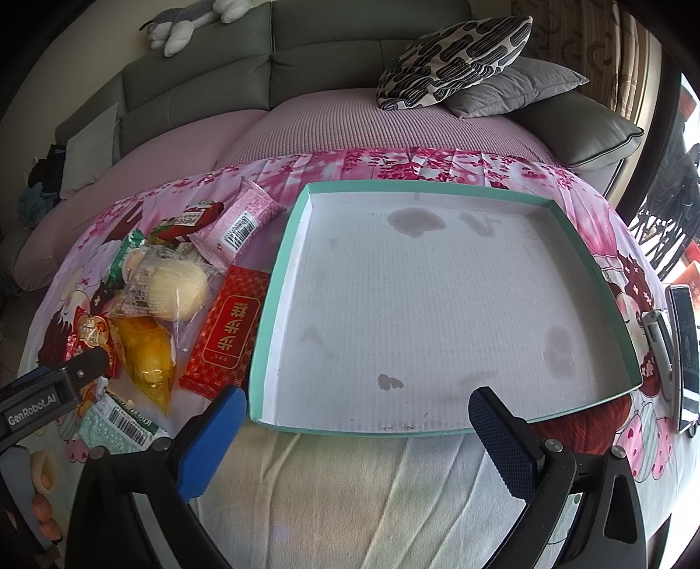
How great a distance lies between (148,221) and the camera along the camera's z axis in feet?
0.98

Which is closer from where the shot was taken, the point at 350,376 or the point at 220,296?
the point at 350,376

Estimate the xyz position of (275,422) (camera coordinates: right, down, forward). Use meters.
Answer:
(-0.051, 0.073, 0.156)

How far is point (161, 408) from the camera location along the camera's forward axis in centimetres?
16.0

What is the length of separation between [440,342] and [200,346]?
0.18 meters

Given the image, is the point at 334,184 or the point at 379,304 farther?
the point at 334,184

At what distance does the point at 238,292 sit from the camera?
0.670ft

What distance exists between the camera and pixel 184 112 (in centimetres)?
65.3

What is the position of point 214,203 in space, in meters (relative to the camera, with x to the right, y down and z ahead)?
(-0.168, -0.125, 0.272)

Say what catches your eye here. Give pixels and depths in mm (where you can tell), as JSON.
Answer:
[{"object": "red flat pack", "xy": [228, 337], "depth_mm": 182}, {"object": "phone", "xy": [685, 350]}, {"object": "teal-rimmed white box lid", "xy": [271, 289], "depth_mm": 180}]

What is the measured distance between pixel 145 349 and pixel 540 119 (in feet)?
2.59

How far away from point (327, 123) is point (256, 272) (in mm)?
385

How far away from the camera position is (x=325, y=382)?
0.17m

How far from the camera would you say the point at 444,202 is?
25.8 cm

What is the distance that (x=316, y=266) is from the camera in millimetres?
225

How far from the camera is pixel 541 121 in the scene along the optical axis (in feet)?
1.29

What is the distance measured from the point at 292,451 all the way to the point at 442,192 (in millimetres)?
267

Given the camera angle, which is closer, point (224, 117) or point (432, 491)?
point (432, 491)
